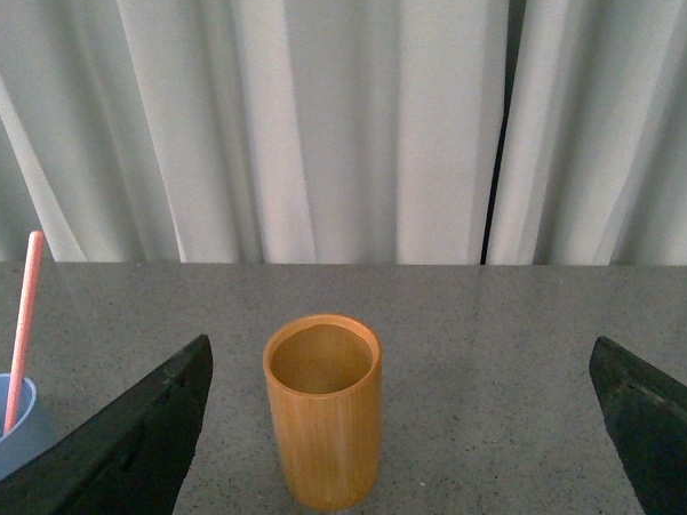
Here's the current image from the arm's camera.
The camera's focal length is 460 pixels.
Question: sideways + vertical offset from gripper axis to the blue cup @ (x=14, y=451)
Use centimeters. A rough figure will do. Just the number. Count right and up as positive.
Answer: (-23, -19)

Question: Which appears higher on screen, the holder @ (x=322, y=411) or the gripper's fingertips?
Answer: the gripper's fingertips

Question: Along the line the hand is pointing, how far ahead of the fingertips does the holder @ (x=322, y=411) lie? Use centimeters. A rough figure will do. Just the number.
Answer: 12

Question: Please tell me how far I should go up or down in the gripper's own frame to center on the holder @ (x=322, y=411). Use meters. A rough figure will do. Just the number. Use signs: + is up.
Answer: -0.16

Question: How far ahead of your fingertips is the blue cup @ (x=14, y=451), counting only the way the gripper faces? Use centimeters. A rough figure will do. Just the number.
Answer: 11

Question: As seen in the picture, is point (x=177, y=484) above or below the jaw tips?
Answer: below

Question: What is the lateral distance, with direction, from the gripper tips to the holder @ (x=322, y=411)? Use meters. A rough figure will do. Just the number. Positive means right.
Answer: -0.03

